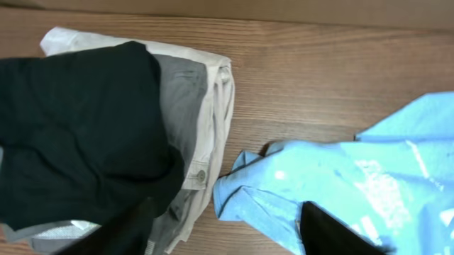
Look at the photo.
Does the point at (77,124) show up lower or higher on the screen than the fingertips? In the photo, the point at (77,124) appears higher than the fingertips.
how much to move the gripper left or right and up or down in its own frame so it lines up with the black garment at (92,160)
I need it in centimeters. Go 15.2 cm to the left and 7.4 cm down.
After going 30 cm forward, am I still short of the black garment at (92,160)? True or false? false
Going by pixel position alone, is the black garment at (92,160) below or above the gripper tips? In the frame, the black garment at (92,160) is above the gripper tips.
